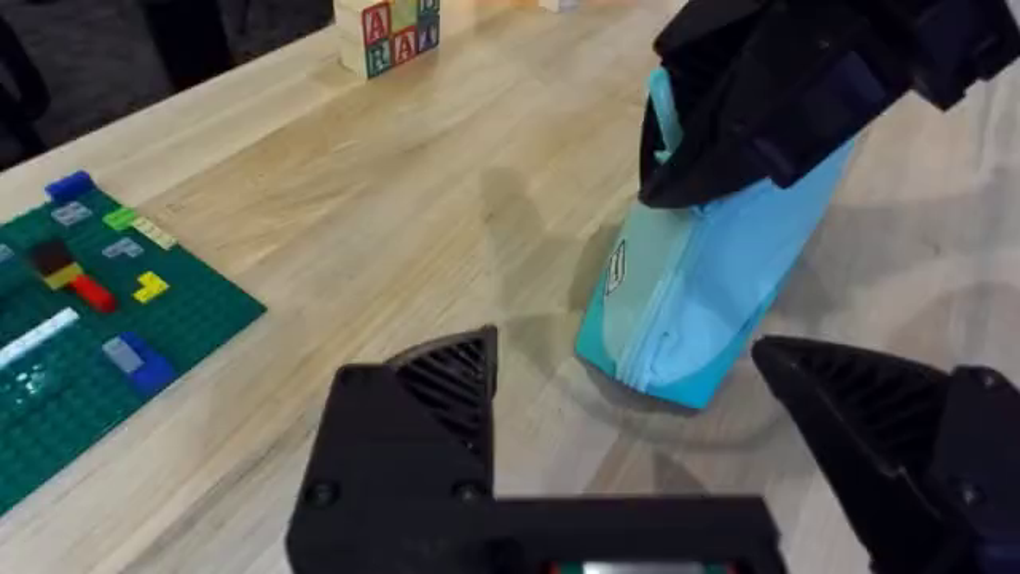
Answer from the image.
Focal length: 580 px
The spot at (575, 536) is 194 millimetres above the tabletop.
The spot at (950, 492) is 163 millimetres above the tabletop.
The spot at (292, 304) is 0 millimetres above the tabletop.
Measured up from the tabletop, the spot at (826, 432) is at 132 millimetres.
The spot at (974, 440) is 161 millimetres above the tabletop.
